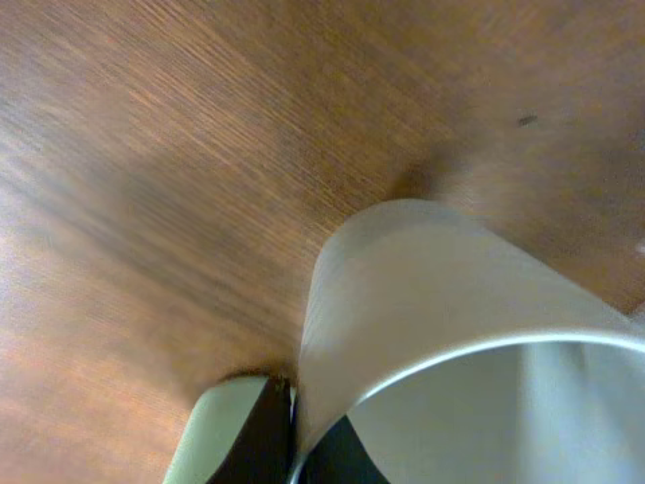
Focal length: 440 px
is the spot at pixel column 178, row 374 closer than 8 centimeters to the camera Nope.
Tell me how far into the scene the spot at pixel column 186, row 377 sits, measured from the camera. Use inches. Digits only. 7.8
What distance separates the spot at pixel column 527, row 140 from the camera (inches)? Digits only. 6.1
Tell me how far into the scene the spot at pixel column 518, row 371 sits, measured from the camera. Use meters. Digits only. 0.139
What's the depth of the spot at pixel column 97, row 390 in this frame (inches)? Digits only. 7.9
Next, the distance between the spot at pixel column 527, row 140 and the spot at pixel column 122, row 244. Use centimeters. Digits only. 15.2
